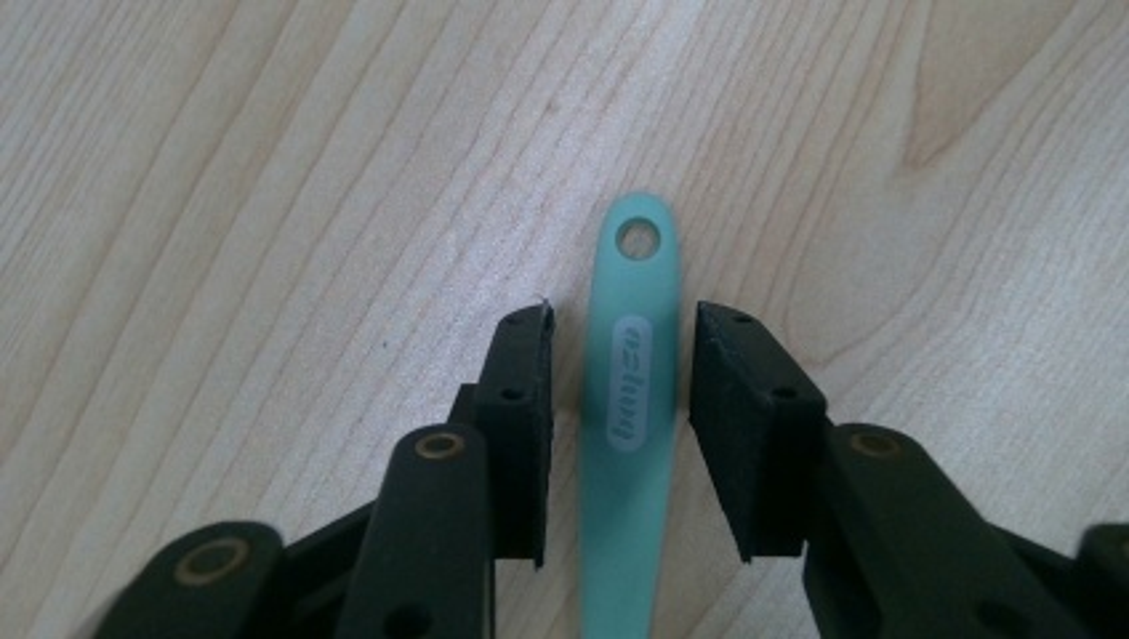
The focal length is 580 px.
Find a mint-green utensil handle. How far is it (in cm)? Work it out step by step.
Pixel: (632, 307)
Edge pixels: (581, 414), (672, 419)
Apparent size = sqrt((672 - 581)^2 + (419 - 414)^2) = 91 px
Real size: about 1.7 cm
Depth = focal length * real size / apparent size = 580 * 1.7 / 91 = 10.8 cm
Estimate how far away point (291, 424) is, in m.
0.12
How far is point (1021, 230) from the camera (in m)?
0.11
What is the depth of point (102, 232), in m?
0.12
